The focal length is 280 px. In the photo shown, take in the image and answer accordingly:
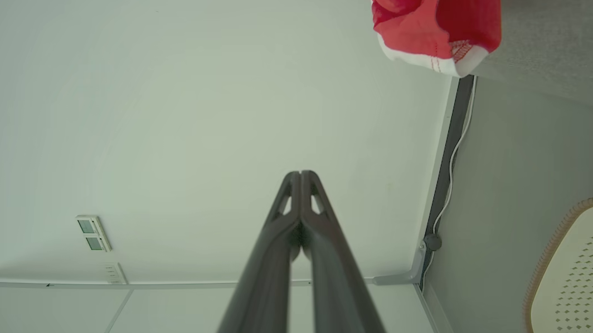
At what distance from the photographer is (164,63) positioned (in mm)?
685

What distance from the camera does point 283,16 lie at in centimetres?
66.2

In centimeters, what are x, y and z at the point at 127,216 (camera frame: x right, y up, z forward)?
(-54.2, -16.3, 87.1)

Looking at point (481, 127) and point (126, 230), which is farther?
point (126, 230)

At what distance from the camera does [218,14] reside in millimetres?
642

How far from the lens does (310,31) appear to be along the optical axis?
2.252 feet

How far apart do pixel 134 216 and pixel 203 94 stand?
465 mm

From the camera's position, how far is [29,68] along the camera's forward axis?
0.647 m

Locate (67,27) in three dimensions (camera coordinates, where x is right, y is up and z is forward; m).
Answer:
(-0.543, 0.331, 0.612)

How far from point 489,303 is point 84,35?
1.176m

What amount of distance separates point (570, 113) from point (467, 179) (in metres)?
0.305

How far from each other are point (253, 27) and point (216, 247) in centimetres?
69.2

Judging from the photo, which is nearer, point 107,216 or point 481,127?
point 481,127

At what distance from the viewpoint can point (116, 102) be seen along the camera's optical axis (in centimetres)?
71.7

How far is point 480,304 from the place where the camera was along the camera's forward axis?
27.80 inches

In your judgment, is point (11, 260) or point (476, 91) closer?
point (476, 91)

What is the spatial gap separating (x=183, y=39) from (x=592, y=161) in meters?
0.839

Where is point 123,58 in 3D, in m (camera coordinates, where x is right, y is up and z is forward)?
(-0.435, 0.272, 0.666)

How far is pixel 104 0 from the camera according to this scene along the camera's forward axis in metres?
0.596

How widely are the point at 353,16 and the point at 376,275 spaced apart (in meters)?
0.896

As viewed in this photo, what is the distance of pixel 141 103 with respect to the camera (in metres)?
0.727
